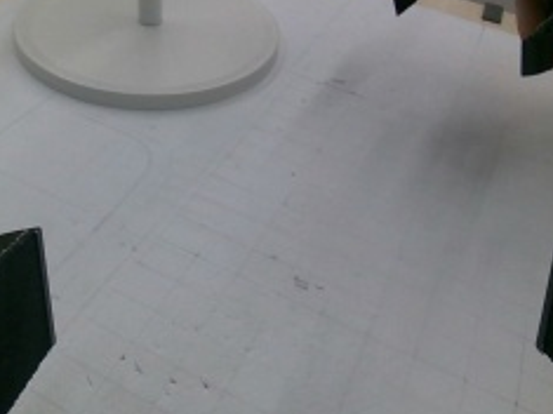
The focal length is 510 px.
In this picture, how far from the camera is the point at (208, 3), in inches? 17.7 in
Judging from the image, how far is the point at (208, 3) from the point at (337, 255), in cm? 27.8 cm
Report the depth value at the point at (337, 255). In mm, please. 285 mm
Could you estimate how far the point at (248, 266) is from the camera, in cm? 26.9 cm
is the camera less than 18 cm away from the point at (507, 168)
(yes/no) no
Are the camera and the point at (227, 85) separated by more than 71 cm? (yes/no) no
